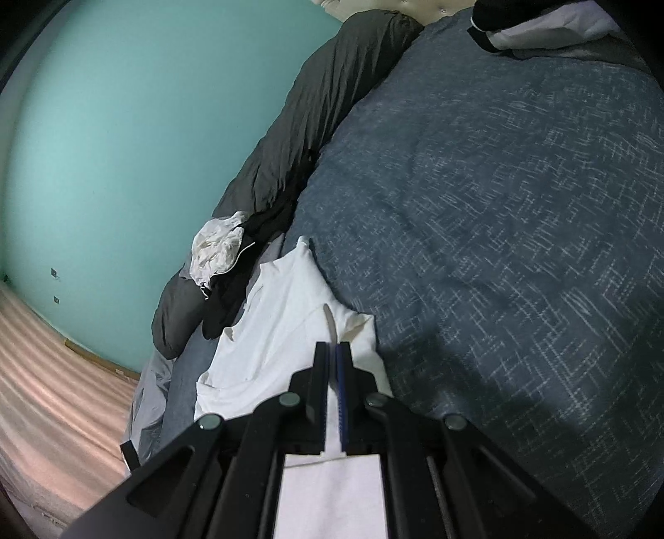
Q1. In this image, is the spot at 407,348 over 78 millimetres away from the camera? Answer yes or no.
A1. Yes

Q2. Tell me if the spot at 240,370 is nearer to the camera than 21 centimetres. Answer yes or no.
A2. No

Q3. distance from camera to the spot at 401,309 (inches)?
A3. 7.5 inches

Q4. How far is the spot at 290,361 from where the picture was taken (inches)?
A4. 10.1 inches

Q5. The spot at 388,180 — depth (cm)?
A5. 28.8 centimetres

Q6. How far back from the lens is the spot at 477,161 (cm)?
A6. 17.9 centimetres

